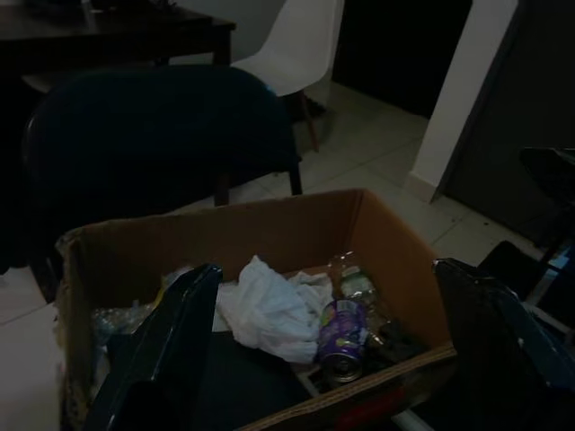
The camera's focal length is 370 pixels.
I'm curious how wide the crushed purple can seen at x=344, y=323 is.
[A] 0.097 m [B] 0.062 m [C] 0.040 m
B
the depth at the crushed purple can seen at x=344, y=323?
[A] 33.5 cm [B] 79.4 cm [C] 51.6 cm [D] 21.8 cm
C
